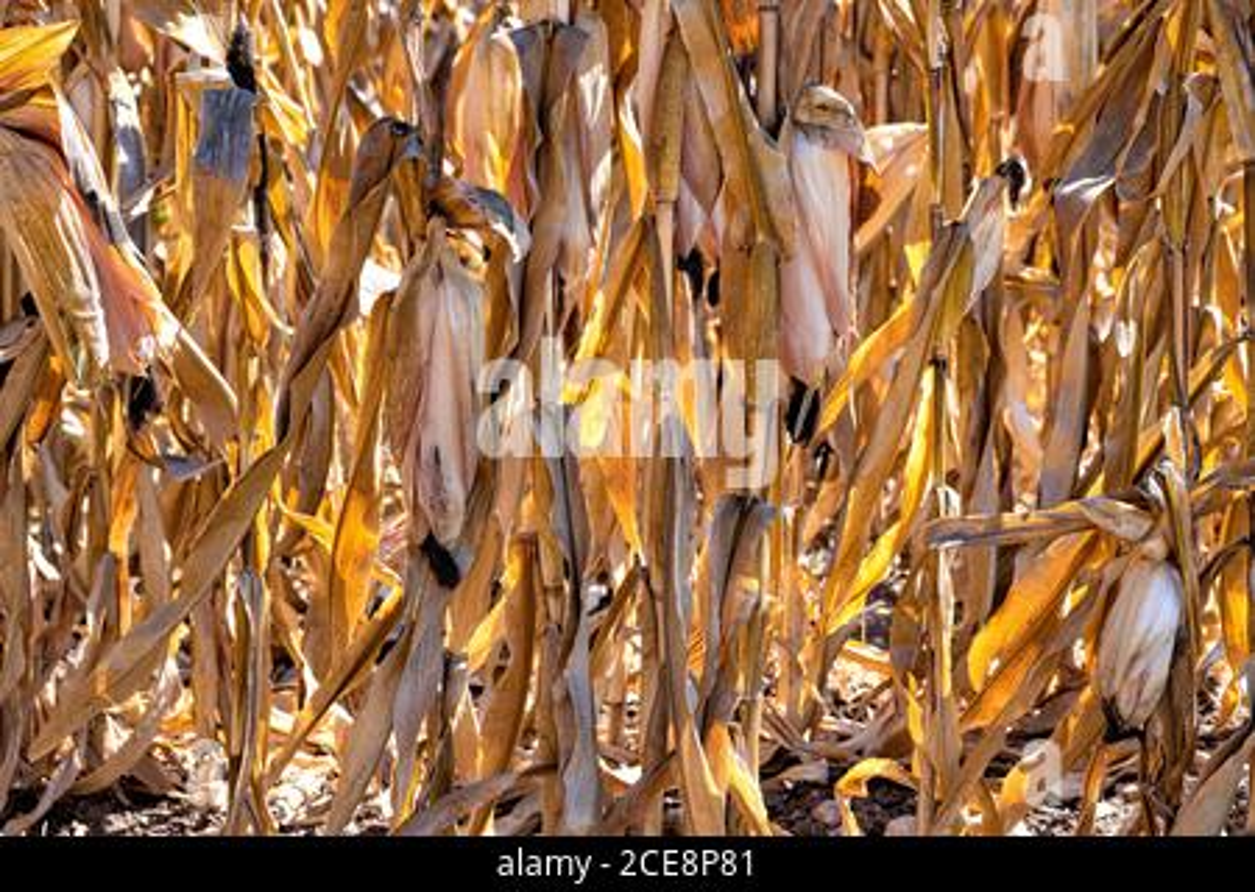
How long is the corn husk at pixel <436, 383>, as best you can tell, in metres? Based on the photo, the length of the corn husk at pixel <436, 383> is estimated at 0.26 m.
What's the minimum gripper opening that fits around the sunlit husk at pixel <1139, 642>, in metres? The width of the sunlit husk at pixel <1139, 642> is 0.06 m.
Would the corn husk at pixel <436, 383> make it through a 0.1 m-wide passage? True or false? true
